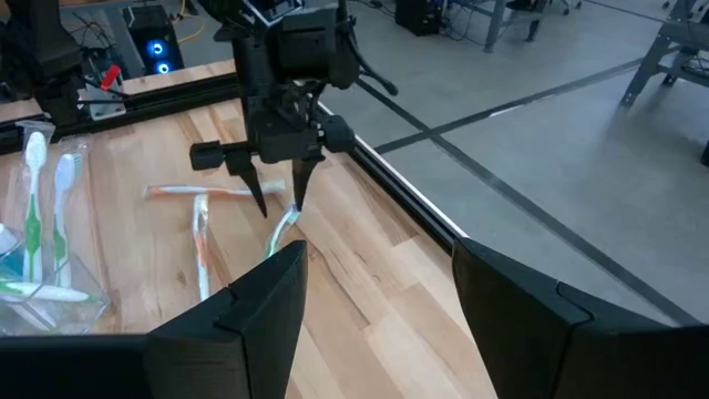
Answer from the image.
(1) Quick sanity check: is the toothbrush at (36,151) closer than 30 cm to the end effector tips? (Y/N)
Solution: N
